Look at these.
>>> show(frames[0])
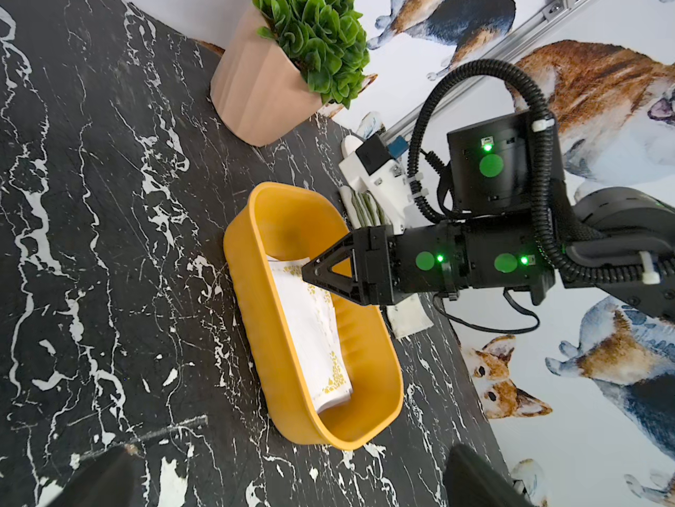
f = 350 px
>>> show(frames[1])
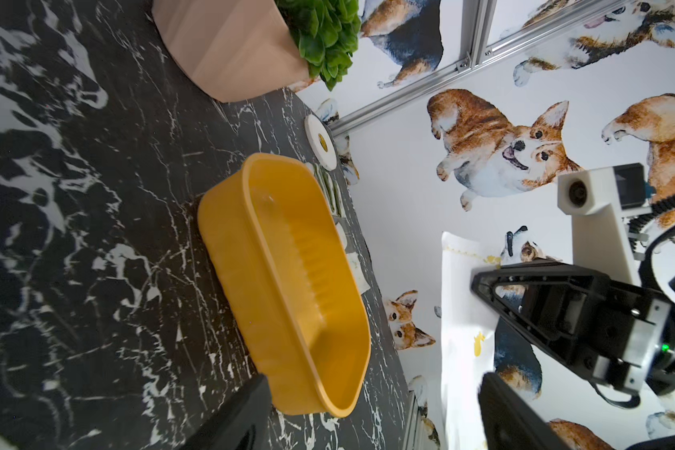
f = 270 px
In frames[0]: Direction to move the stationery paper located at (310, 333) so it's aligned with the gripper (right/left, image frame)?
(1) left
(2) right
1
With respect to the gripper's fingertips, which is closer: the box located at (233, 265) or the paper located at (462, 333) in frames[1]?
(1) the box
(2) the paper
2
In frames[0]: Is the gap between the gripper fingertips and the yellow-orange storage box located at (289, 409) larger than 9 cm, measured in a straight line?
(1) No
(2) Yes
2
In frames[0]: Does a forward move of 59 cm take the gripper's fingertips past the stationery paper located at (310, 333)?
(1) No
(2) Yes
2
